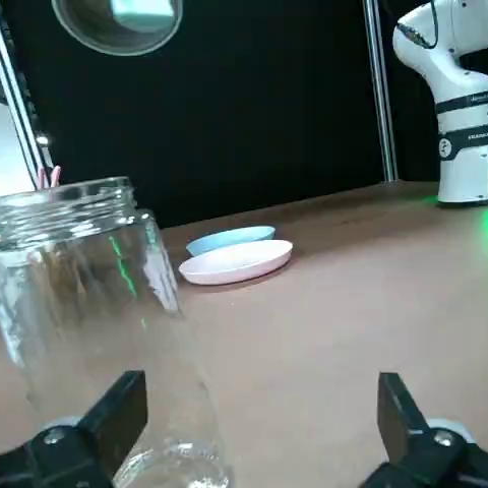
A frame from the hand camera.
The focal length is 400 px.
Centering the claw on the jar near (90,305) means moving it seven centimetres left and three centimetres up.
